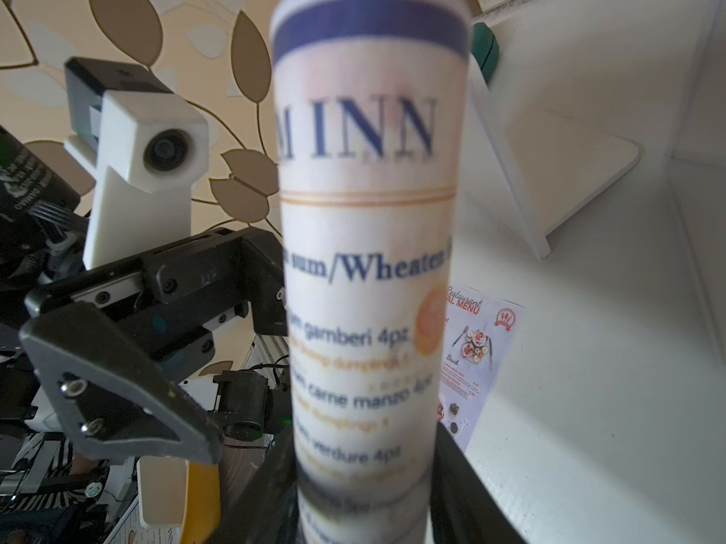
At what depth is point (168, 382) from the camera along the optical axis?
109mm

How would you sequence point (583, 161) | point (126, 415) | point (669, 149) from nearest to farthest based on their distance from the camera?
point (126, 415) < point (669, 149) < point (583, 161)

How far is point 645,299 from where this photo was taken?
0.243m

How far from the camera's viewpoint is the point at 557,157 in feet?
1.117

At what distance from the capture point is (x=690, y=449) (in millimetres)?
203

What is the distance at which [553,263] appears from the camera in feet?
1.007

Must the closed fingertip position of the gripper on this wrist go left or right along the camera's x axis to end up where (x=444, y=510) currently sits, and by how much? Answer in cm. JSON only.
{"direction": "right", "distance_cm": 1.9}

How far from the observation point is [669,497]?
203 mm

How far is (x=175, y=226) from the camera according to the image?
0.585 feet

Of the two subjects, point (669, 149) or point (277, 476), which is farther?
point (669, 149)

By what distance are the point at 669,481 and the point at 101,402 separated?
0.330m

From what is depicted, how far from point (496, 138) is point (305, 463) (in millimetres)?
216

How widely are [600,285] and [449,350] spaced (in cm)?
15.9

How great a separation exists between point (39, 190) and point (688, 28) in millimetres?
538

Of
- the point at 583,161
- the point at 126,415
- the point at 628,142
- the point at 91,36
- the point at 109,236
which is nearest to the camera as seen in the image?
the point at 126,415

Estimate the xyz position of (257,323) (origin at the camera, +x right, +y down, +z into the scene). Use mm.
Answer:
(-73, 34, 214)

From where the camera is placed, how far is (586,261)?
0.936 ft

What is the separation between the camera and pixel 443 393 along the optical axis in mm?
347

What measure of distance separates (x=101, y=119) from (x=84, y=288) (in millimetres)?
70

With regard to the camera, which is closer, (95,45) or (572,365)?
(572,365)

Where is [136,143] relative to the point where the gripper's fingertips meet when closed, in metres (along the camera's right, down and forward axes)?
(-0.094, -0.099, 0.029)

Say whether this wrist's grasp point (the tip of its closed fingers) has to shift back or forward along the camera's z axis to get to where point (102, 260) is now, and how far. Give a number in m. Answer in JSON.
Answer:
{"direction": "forward", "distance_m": 0.056}

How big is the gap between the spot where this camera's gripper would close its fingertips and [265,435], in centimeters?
49.6

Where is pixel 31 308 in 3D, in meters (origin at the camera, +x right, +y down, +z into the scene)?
(-0.133, 0.014, 0.122)

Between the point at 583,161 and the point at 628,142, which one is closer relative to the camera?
the point at 628,142

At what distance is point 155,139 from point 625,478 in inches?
13.77

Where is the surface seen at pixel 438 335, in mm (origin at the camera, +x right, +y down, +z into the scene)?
(19, 15, 78)
